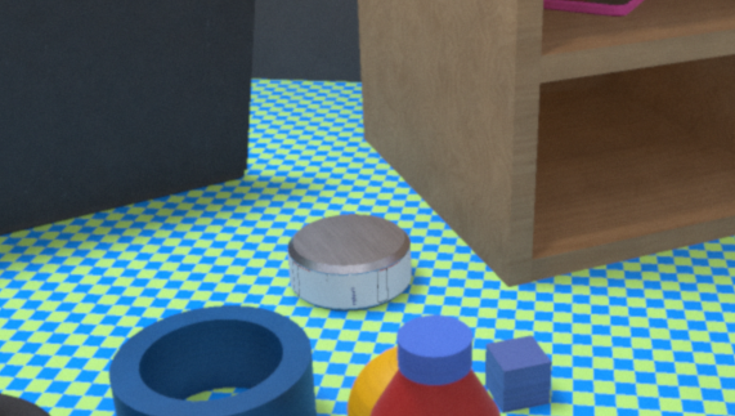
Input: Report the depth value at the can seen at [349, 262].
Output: 25.1 inches.
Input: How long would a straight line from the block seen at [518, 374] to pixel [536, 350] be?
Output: 0.8 inches.
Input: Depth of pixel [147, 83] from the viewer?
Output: 29.2 inches.
